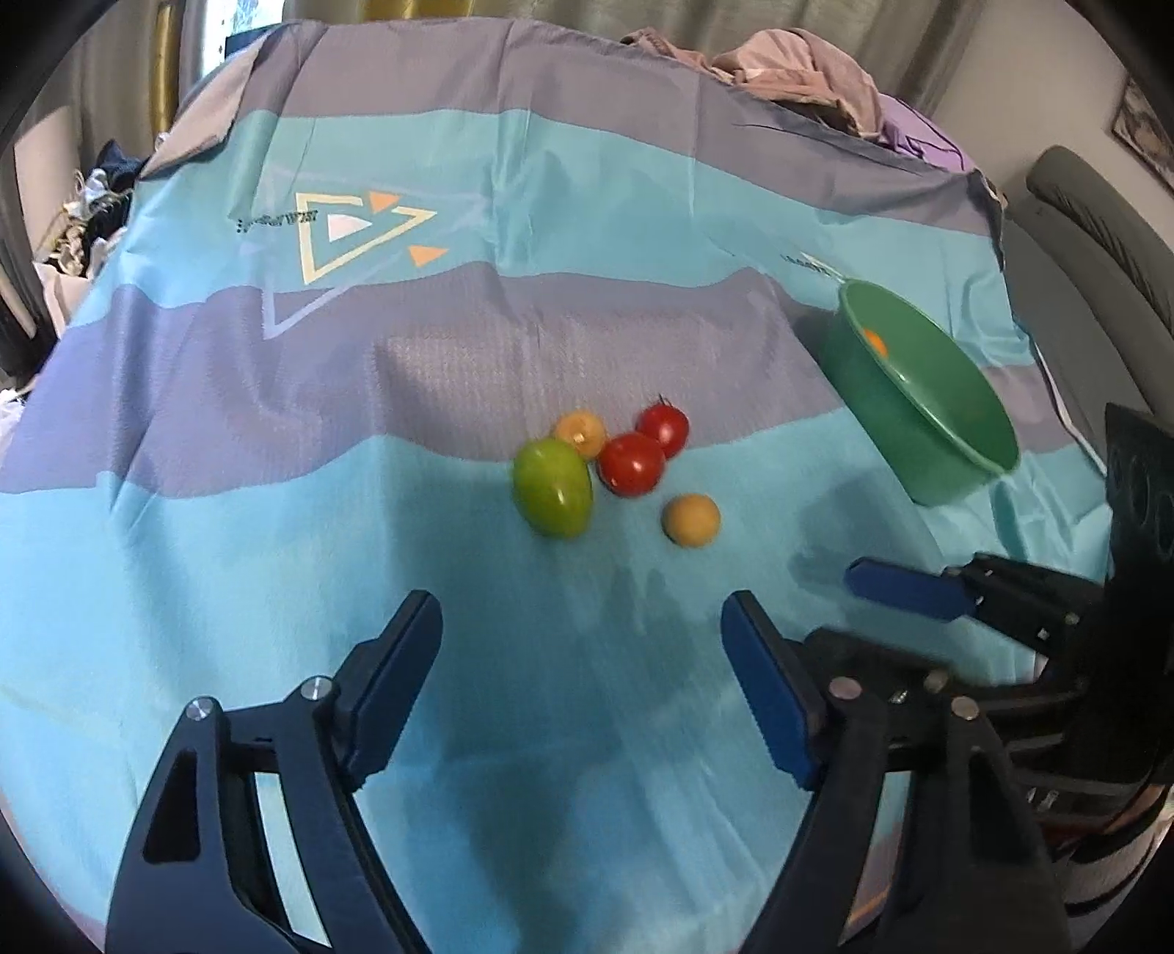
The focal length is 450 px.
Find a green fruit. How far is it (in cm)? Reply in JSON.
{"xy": [552, 478], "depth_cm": 18.3}
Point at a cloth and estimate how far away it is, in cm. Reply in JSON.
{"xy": [434, 240], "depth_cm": 30.5}
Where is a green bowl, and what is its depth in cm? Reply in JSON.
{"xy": [968, 448], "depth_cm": 20.2}
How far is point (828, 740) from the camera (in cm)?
6.2
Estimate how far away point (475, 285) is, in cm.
25.5
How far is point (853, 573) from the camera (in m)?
0.162
